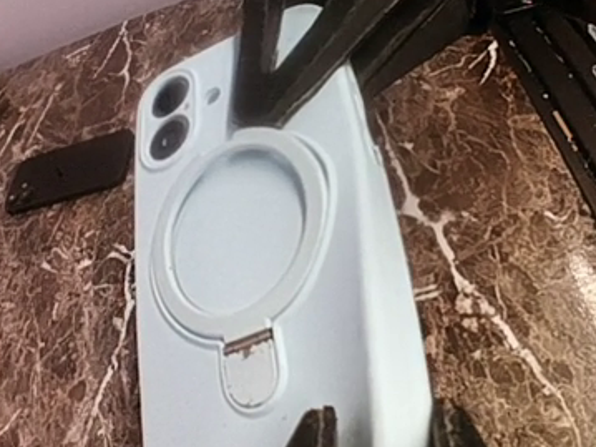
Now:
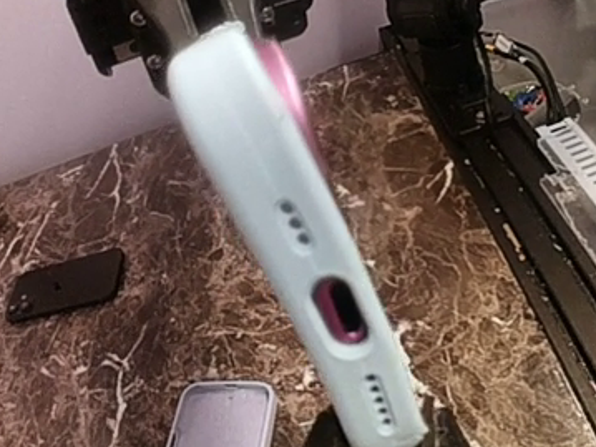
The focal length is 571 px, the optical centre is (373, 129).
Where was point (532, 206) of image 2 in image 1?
[584, 95]
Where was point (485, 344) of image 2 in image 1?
[537, 241]
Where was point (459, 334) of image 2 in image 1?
[508, 228]
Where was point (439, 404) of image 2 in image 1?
[486, 306]
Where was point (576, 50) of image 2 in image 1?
out of view
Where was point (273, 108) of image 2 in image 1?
moved
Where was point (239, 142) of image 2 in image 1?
moved
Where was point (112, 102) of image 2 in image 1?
out of view
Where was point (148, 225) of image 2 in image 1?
hidden
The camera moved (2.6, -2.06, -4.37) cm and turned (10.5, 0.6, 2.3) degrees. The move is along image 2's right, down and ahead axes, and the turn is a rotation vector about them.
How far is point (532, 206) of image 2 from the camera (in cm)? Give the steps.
Same point in image 1: (584, 95)
Lens distortion: too large to triangulate
Depth by eye ≈ 47.8 cm
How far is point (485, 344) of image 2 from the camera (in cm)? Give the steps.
Same point in image 1: (537, 241)
Lens distortion: too large to triangulate
Depth by eye ≈ 37.0 cm
